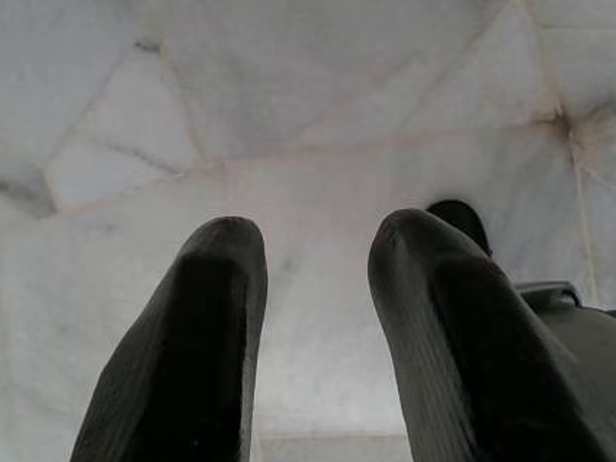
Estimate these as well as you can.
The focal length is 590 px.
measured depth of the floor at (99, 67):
70.9 cm
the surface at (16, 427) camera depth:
77.2 cm
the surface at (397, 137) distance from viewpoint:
65.9 cm
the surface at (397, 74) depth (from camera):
65.4 cm
